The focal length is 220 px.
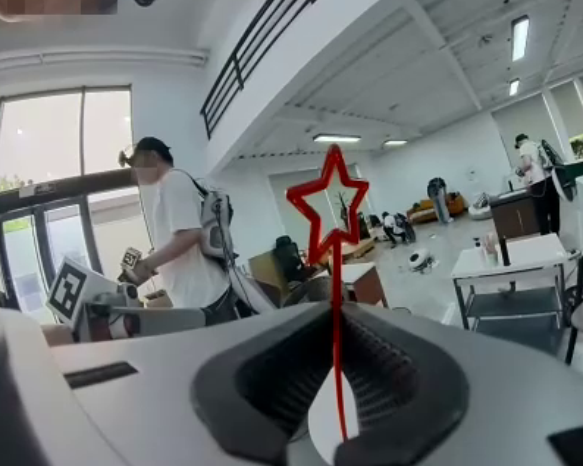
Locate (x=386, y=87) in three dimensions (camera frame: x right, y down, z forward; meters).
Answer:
(1.372, -2.183, 2.644)

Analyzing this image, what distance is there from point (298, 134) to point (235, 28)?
217.8 cm

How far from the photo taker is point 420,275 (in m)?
3.073

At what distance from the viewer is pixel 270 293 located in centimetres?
190.7

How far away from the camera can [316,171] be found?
5.680m

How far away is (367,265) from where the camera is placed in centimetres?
222.5

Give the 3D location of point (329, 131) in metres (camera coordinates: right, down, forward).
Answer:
(0.705, -1.994, 4.002)

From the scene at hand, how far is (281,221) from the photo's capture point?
196.87 inches

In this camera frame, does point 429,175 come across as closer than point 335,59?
No

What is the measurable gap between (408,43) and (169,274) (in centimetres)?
309.0

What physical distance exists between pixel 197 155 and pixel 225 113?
1.380 m

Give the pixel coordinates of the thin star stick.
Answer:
(335, 325)

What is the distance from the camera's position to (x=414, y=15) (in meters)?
1.060

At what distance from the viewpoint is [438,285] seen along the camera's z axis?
2531mm

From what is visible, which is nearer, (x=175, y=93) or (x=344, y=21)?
(x=344, y=21)

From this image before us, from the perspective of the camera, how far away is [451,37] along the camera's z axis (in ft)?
4.811

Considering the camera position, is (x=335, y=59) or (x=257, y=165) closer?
(x=335, y=59)

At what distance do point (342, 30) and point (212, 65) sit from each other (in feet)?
11.933
